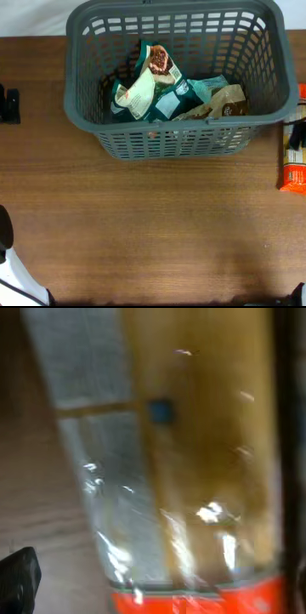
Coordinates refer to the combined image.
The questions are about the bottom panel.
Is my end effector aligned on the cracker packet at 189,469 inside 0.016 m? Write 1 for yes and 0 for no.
0
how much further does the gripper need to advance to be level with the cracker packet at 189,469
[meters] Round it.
0.02
